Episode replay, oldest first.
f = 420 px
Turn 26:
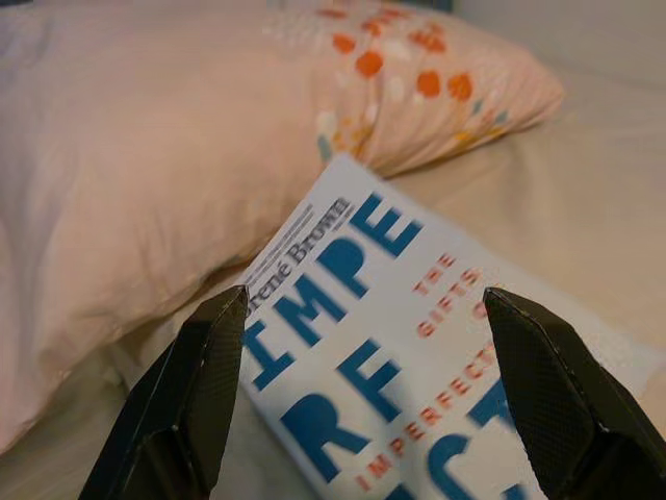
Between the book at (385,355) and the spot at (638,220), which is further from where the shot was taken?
The spot at (638,220)

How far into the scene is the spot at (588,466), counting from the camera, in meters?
About 0.070m

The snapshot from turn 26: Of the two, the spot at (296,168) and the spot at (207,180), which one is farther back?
The spot at (296,168)

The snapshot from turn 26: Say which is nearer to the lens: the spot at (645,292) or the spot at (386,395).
The spot at (386,395)

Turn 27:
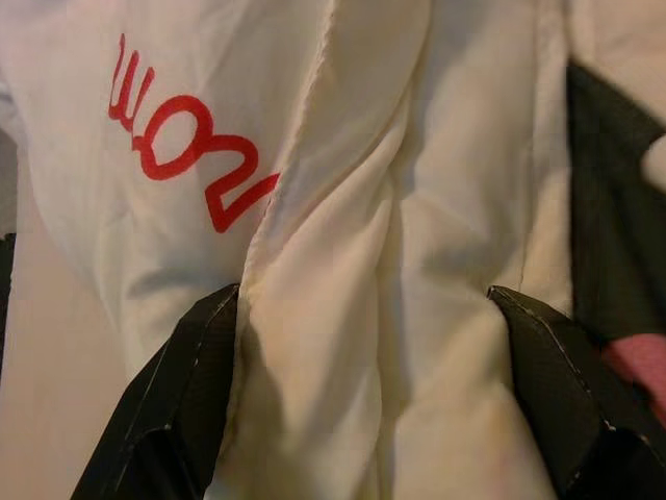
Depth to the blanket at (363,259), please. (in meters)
About 0.093m

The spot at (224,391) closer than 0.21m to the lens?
Yes

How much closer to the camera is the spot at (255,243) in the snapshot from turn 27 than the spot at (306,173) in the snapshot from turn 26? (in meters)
0.232m

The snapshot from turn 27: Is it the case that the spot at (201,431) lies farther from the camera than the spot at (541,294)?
No

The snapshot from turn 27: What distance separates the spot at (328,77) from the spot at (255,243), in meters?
About 0.040m

